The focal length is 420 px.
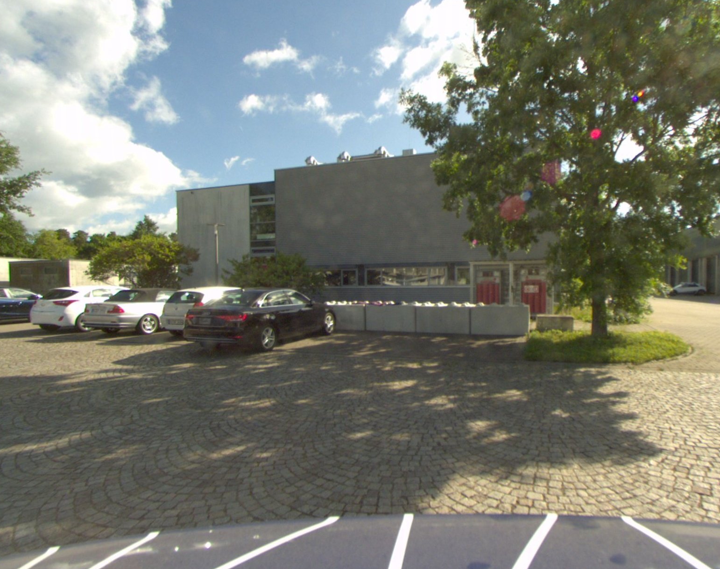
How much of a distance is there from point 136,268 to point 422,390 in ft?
65.5

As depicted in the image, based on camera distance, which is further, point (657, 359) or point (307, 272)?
point (307, 272)

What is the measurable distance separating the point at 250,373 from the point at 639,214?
8171 millimetres

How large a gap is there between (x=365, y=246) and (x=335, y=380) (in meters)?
18.1

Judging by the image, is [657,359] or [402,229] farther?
[402,229]

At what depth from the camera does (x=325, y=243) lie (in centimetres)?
2635

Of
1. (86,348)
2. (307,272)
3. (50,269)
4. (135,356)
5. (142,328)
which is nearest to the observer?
(135,356)

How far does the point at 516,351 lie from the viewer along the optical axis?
9.48 meters

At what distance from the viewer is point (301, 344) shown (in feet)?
38.6

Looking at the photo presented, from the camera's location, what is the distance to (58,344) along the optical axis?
12.8 m

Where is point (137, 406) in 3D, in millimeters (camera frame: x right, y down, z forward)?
(-3118, 1765, 6460)

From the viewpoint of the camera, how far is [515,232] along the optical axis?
1091 cm

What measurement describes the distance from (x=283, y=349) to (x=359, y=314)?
3175mm

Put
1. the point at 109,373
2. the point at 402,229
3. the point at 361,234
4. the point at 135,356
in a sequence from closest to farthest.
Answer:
1. the point at 109,373
2. the point at 135,356
3. the point at 402,229
4. the point at 361,234

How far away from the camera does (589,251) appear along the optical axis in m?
9.17

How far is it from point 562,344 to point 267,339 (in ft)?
22.8

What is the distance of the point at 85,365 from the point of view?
9.77 m

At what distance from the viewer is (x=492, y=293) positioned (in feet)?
52.3

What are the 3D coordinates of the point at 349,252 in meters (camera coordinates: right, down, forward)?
(-0.45, -1.85, 25.65)

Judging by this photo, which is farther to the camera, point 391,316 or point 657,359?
point 391,316

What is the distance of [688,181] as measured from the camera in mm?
7005

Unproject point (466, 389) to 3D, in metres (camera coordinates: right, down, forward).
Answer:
(1.72, 1.66, 6.50)

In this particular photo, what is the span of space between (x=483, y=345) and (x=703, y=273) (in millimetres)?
62513
